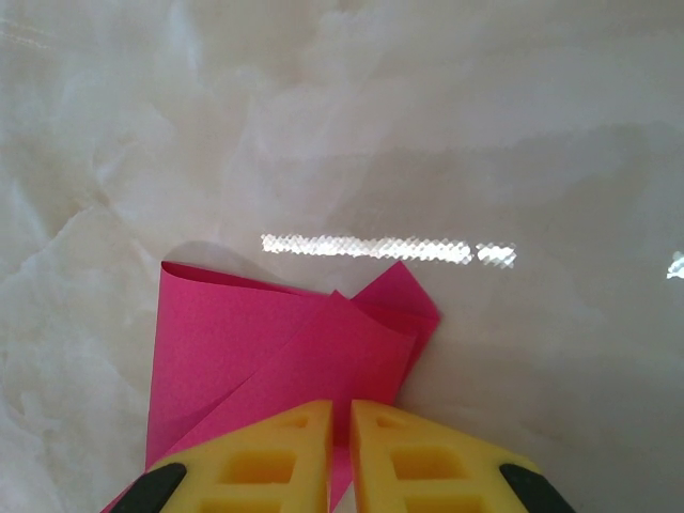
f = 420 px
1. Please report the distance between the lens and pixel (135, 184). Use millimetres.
112 mm.
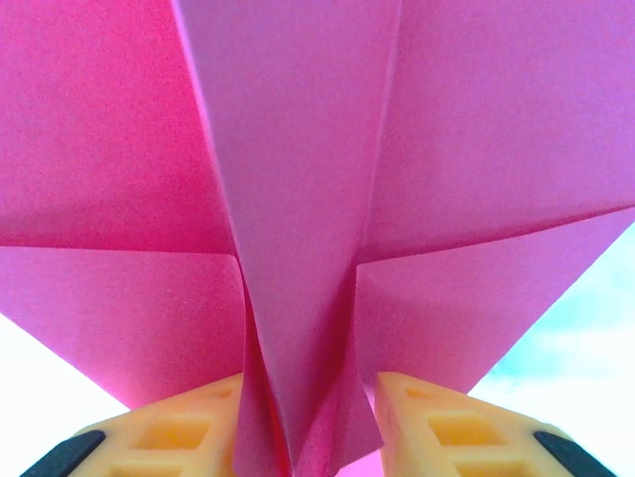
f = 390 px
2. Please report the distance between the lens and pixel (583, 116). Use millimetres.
84 mm.
